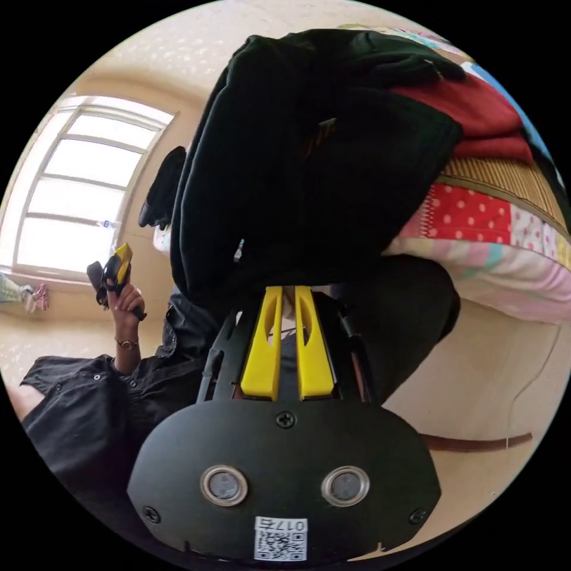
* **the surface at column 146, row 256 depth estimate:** 112.2 centimeters.
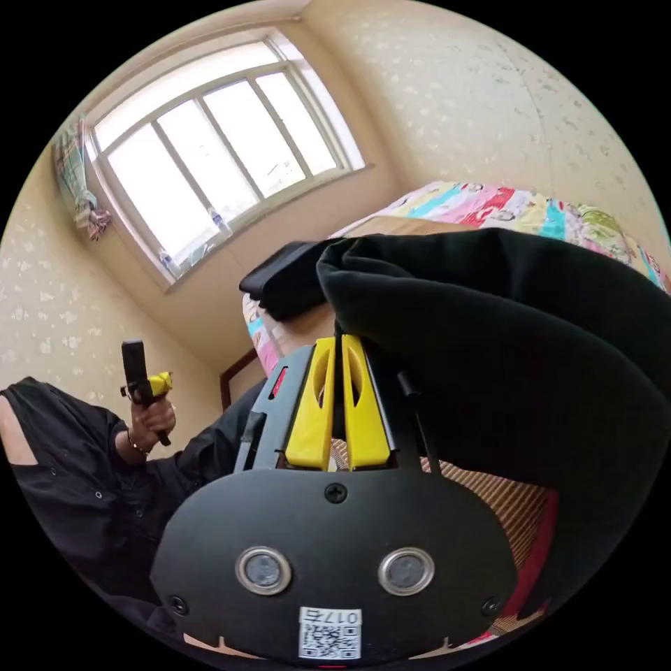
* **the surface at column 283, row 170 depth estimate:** 112.6 centimeters.
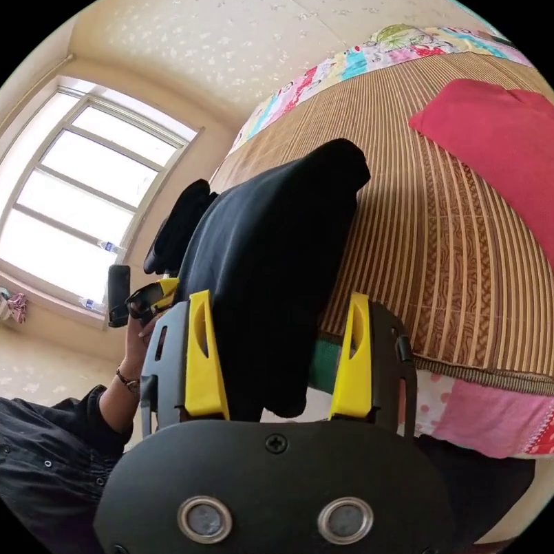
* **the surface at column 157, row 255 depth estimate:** 52.2 centimeters.
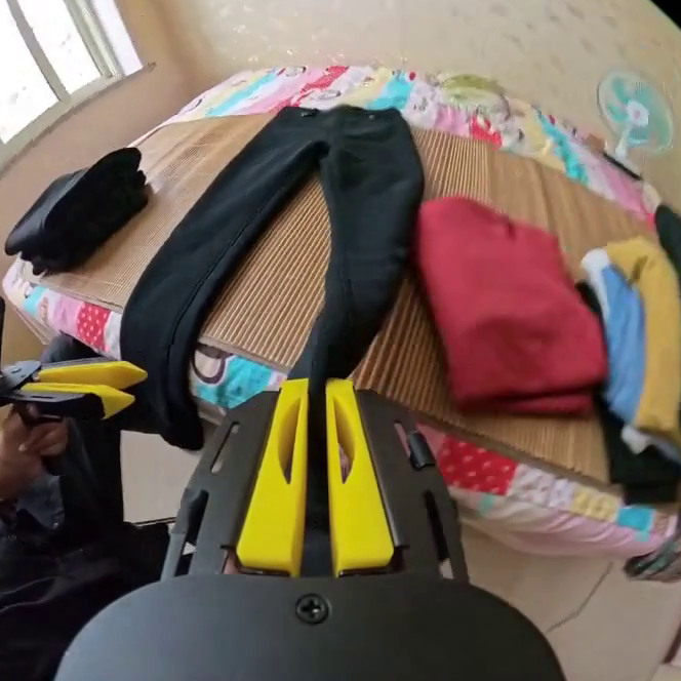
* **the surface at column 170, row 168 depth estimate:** 61.1 centimeters.
